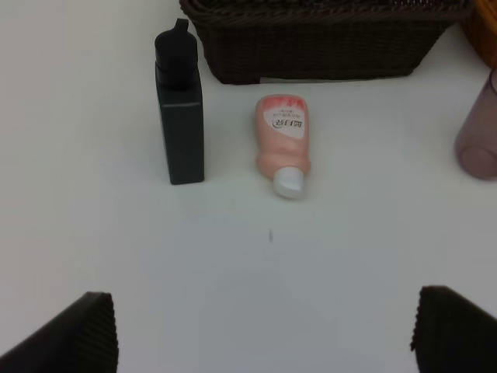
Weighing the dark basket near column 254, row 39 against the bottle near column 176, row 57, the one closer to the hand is the bottle.
